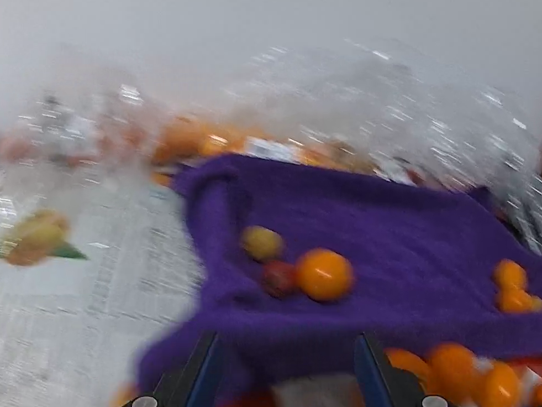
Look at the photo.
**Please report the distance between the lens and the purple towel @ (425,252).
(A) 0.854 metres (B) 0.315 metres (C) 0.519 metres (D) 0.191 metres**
(B)

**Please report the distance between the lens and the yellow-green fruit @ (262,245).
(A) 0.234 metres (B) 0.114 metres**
(A)

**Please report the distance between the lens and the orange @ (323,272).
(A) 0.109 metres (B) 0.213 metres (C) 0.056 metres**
(B)

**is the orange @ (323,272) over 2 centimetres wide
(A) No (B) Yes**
(B)

